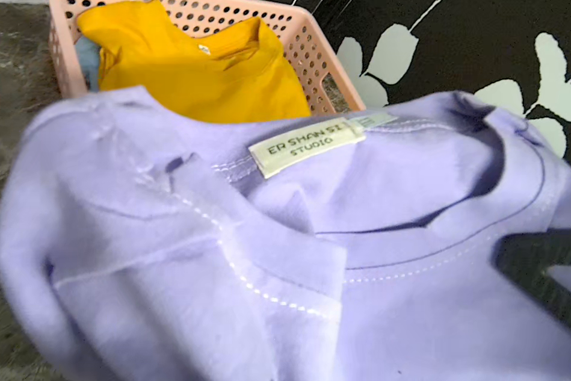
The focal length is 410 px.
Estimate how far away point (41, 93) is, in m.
0.391
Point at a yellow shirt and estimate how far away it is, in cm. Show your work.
Pixel: (221, 77)
Edges: (100, 46), (299, 81)
Size in the image = sqrt((299 - 100)^2 + (81 - 46)^2) = 202 px
True size ≈ 22.0 cm
Distance from the camera = focal length * true size / size in the image = 410 * 22.0 / 202 = 44.7 cm
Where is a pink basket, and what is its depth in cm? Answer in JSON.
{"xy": [205, 12], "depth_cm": 48.1}
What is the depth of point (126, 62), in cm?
39.6
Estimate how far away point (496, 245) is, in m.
0.155
